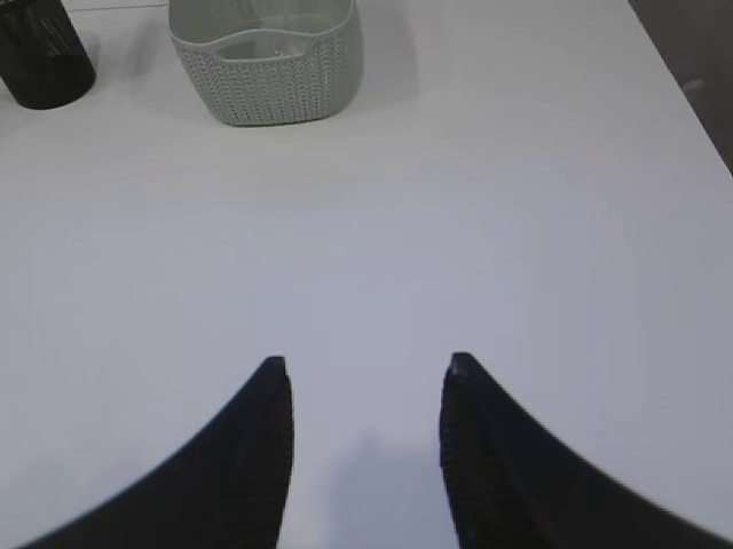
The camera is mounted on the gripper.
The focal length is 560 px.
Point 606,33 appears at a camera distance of 22.2 inches.
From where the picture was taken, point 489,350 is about 14.1 inches away.
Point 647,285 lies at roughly 15.1 inches from the camera.
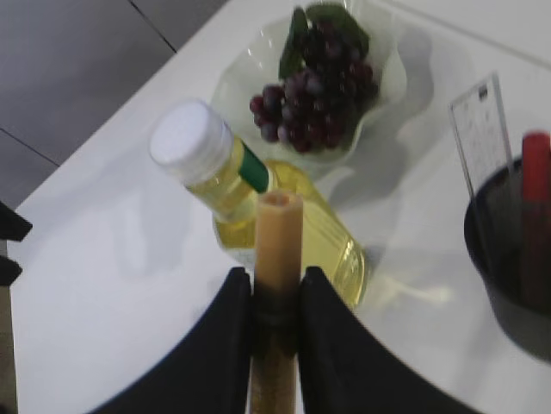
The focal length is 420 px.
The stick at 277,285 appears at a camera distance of 4.1 inches.
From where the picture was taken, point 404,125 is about 15.9 inches away.
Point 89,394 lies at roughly 16.9 inches from the camera.
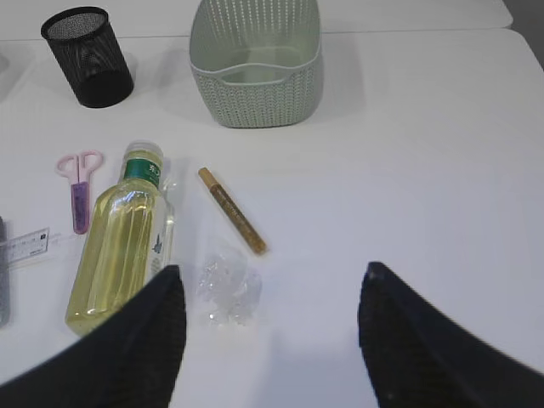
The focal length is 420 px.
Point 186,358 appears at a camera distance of 13.6 inches.
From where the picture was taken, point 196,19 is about 20.9 inches away.
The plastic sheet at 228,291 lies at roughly 14.9 inches from the camera.
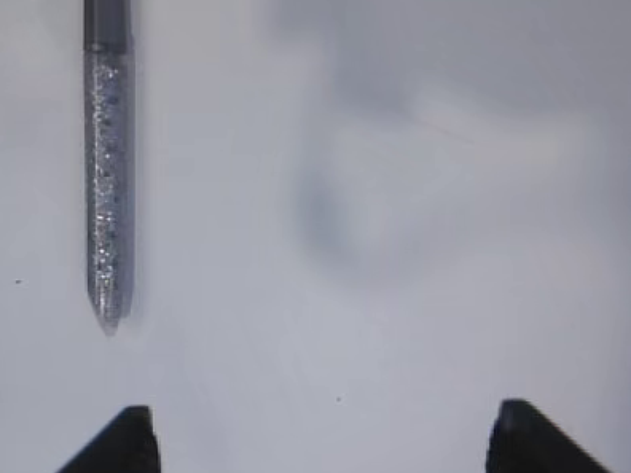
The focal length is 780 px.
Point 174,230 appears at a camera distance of 11.0 inches.
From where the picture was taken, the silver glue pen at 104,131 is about 10.4 inches away.
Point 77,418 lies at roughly 11.8 inches from the camera.
